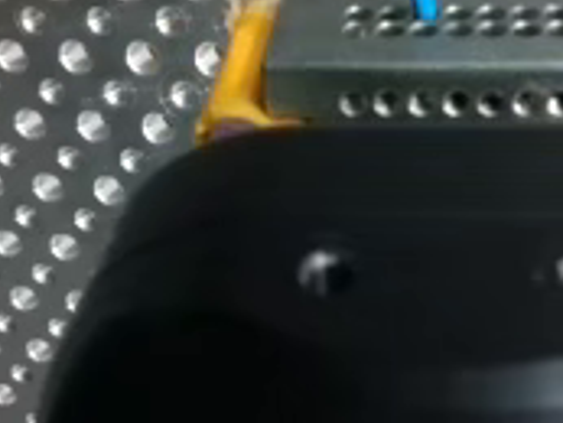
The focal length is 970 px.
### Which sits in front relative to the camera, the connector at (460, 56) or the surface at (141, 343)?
The surface at (141, 343)

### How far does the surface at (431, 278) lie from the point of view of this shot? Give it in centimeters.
Roughly 7.4 cm

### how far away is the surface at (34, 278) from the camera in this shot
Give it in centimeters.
Roughly 32.3 cm

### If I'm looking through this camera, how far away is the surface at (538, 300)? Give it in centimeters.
Roughly 7.1 cm

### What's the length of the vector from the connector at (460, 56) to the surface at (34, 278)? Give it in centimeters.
Roughly 23.4 cm

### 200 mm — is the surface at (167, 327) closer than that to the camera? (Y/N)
Y

